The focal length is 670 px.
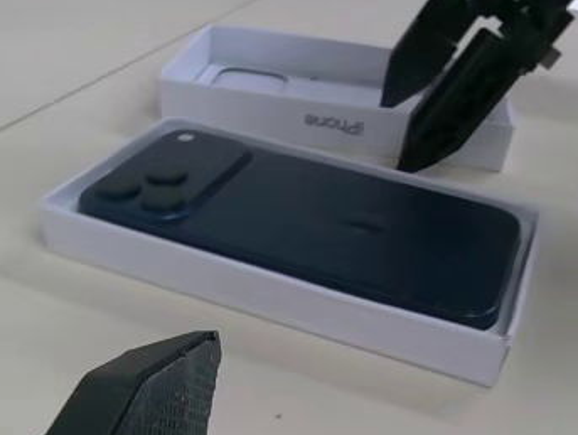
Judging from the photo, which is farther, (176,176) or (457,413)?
(176,176)

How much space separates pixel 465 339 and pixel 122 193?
133 mm

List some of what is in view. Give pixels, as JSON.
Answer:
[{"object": "lid", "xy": [280, 85]}]

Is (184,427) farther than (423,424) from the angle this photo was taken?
No

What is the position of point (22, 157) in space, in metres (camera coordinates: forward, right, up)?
(0.318, -0.118, 0.026)

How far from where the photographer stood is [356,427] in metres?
0.187

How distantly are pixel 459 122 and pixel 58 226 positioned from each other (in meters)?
0.173

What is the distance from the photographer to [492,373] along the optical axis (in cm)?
19.9

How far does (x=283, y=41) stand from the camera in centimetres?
41.2

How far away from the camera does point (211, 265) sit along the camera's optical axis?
0.746 feet

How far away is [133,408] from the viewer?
0.072 metres

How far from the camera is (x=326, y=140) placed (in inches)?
13.39

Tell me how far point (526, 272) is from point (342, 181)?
0.278ft

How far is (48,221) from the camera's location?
24.9 centimetres

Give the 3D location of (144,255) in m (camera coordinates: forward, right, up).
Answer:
(0.238, -0.049, -0.014)

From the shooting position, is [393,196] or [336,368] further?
[393,196]

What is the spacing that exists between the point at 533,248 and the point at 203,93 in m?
0.185

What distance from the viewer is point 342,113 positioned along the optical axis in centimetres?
33.0
